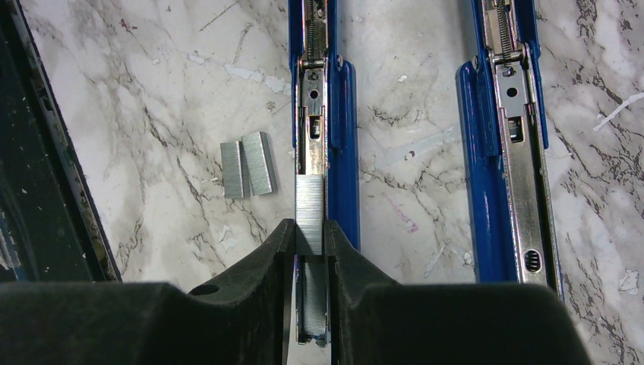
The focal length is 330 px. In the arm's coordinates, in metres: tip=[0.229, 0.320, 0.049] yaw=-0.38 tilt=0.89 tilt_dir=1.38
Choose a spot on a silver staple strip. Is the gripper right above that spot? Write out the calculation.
Silver staple strip: pixel (309, 182)
Where the gripper would land: (312, 226)
Error right in the picture ≈ -0.001 m
Error up in the picture ≈ 0.019 m
Picture right, in the arm's axes = (cos(yaw), sin(yaw)) = (cos(-0.38), sin(-0.38)) = (0.929, -0.371)
Picture up, in the arm's axes = (-sin(yaw), cos(yaw)) = (0.371, 0.929)
Move = error right × picture right + error up × picture up = -0.001 × (0.929, -0.371) + 0.019 × (0.371, 0.929) = (0.006, 0.018) m
Goal = tip + move = (0.229, 0.320) + (0.006, 0.018) = (0.235, 0.338) m
Distance to move = √(0.006² + 0.018²) = 0.019 m
Lined up (within 0.02 m)? 0.019 < 0.02, so yes
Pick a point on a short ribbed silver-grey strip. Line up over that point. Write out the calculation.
Short ribbed silver-grey strip: pixel (256, 141)
Where the gripper would land: (312, 226)
Error right in the picture ≈ -0.040 m
Error up in the picture ≈ 0.043 m
Picture right, in the arm's axes = (cos(yaw), sin(yaw)) = (cos(-0.38), sin(-0.38)) = (0.929, -0.371)
Picture up, in the arm's axes = (-sin(yaw), cos(yaw)) = (0.371, 0.929)
Move = error right × picture right + error up × picture up = -0.040 × (0.929, -0.371) + 0.043 × (0.371, 0.929) = (-0.021, 0.055) m
Goal = tip + move = (0.229, 0.320) + (-0.021, 0.055) = (0.208, 0.375) m
Distance to move = √((-0.021)² + 0.055²) = 0.059 m
Lined up already (within 0.02 m)? 0.059 ≥ 0.02, so no
